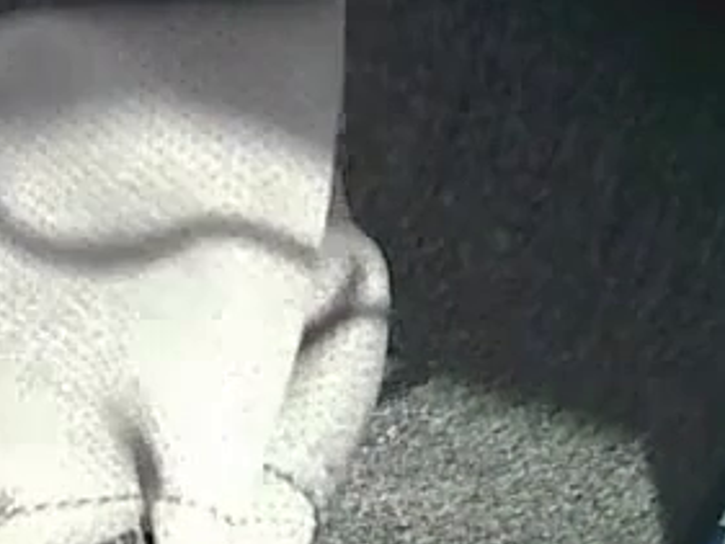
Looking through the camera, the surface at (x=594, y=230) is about 18.2 centimeters away.
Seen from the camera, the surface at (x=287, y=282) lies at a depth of 14.1 centimeters.
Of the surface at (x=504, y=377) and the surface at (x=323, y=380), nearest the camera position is the surface at (x=323, y=380).
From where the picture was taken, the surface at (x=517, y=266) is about 17.9 centimeters away.
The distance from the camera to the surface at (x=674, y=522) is 18.1 centimeters.
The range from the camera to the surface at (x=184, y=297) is 13.8 centimeters.
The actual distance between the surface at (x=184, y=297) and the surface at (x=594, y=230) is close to 7.1 centimeters.
